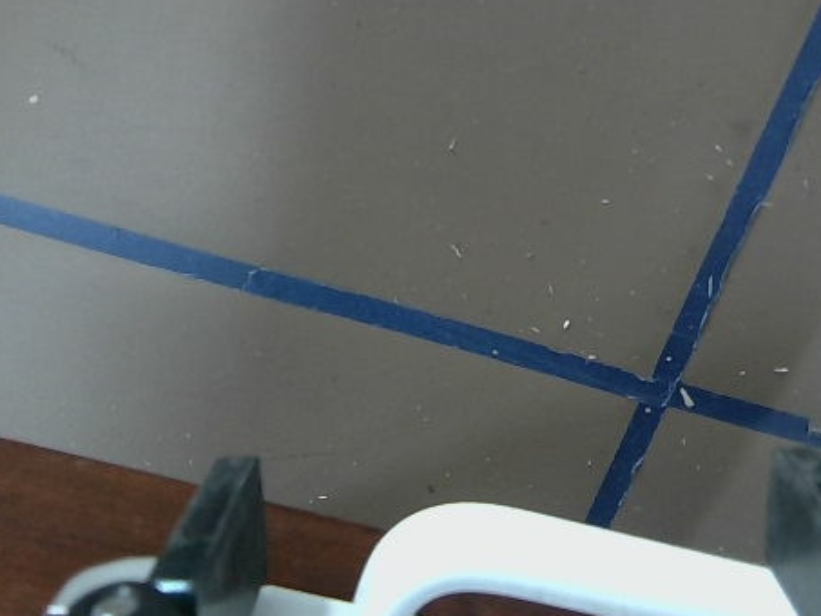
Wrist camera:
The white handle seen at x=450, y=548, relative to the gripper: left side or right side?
left
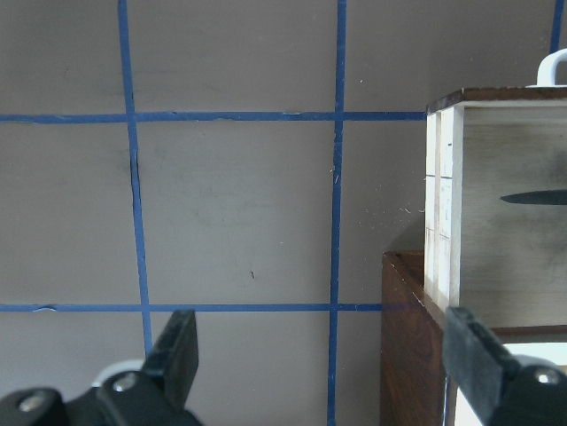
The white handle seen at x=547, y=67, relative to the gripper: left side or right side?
right
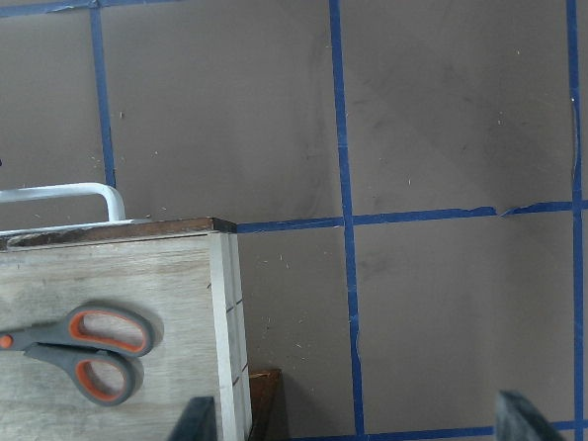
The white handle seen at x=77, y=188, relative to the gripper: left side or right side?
left
